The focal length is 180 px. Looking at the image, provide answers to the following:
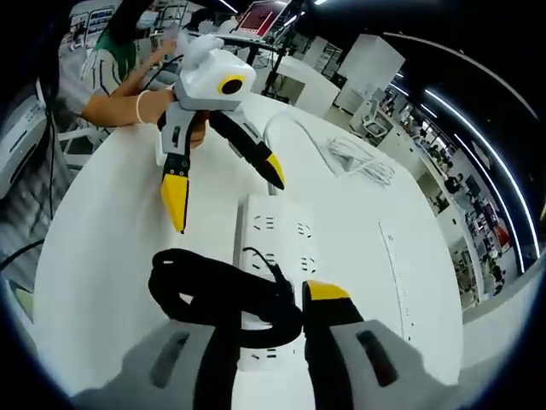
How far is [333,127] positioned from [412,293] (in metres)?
0.589

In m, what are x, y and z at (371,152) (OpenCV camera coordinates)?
(0.399, -0.206, 0.623)

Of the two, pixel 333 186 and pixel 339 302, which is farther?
pixel 333 186

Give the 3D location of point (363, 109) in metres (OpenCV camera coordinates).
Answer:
(1.771, -1.813, 2.801)

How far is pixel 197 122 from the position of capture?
0.645ft

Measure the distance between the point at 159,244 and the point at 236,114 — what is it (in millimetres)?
182

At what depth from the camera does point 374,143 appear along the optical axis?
2538mm

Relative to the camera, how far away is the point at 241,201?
24.8 cm

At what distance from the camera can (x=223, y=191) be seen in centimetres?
24.7

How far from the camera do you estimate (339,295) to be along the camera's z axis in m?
0.087

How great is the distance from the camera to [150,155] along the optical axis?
232 millimetres

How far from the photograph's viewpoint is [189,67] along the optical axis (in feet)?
0.427

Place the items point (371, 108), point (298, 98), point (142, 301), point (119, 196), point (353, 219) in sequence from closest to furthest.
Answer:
point (142, 301), point (119, 196), point (353, 219), point (298, 98), point (371, 108)

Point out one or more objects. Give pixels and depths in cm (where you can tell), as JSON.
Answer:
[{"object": "power strip", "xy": [273, 243], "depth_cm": 19.0}, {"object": "person", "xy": [110, 77]}, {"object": "cable coil", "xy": [213, 290]}]

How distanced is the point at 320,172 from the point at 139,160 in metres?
0.344

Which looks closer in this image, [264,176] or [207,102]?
[207,102]

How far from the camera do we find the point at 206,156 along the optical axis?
0.902ft

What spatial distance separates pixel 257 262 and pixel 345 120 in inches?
153.27
